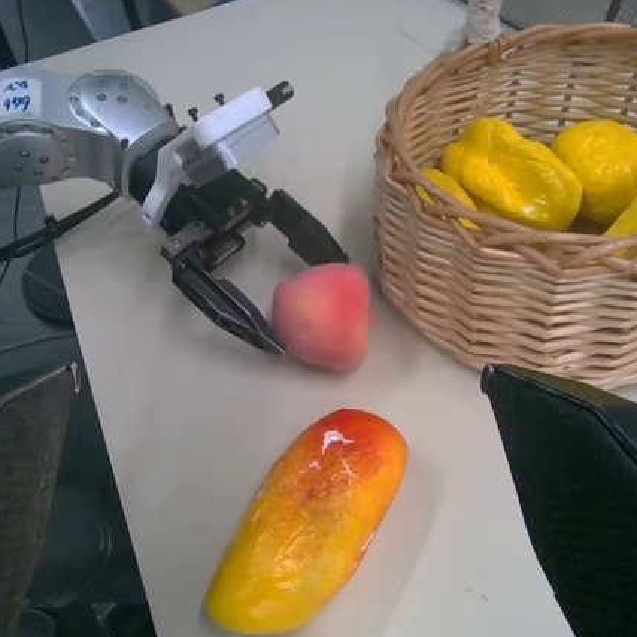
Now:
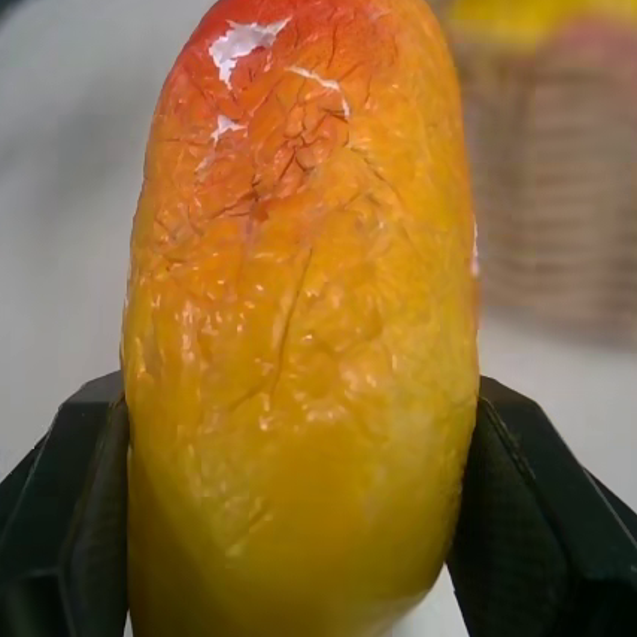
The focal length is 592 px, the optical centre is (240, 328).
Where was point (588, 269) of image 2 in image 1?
[514, 328]
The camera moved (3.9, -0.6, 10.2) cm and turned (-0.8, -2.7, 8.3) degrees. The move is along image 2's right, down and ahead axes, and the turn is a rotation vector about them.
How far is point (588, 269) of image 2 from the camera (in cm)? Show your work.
In image 1: (514, 328)
Lens distortion: small
With the camera's turn undone = (514, 328) rotated by (0.8, 2.7, -8.3) degrees = (545, 277)
Shift in x = 545 − 588 = -43 px
Pixels from centre = 545 − 240 = 305 px
Depth = (focal length × move right − pixels from centre × move ahead) / shift = (592 × 3.9 − 305 × 10.2) / (-43) = (2308.8 − 3111) / (-43) = -802.2 / (-43) = 18.7 cm
